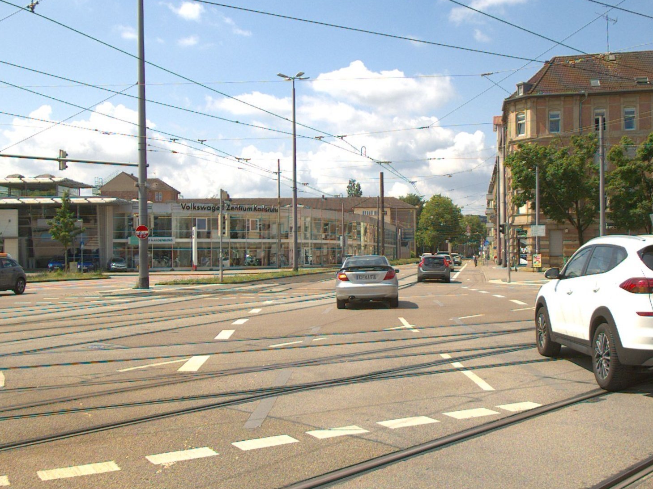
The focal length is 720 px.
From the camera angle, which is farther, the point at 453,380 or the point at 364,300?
the point at 364,300

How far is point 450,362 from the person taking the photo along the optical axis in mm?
9683

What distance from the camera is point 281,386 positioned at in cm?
803

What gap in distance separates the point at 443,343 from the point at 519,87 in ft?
203

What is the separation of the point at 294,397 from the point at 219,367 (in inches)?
94.1

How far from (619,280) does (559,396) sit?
1473 millimetres

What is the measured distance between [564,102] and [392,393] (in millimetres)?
65018

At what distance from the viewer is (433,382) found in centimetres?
809

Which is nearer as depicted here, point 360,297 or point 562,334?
point 562,334

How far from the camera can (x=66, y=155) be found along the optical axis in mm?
33527

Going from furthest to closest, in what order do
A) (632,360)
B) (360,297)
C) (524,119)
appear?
(524,119) → (360,297) → (632,360)

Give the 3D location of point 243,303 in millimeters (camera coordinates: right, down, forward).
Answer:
(-2480, 1702, 21690)

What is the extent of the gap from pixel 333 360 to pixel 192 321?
23.2ft

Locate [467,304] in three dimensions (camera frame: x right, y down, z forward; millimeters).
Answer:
(3820, 1556, 19649)

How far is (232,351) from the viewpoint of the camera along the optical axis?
11.0 metres

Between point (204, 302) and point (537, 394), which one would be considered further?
point (204, 302)

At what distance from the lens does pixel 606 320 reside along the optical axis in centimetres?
804

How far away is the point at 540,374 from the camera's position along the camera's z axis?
8507 mm

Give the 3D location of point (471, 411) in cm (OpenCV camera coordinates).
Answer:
(135, 149, 676)

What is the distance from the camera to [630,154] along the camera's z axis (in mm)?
66333

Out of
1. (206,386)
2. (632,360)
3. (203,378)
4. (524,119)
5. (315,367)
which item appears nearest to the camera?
(632,360)

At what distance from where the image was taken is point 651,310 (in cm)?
670

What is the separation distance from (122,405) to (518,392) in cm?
401
